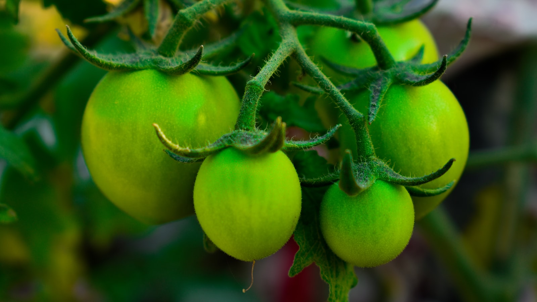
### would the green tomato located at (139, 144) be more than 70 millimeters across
No.

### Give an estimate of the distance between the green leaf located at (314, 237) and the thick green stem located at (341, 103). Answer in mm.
36

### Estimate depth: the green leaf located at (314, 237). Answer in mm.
199

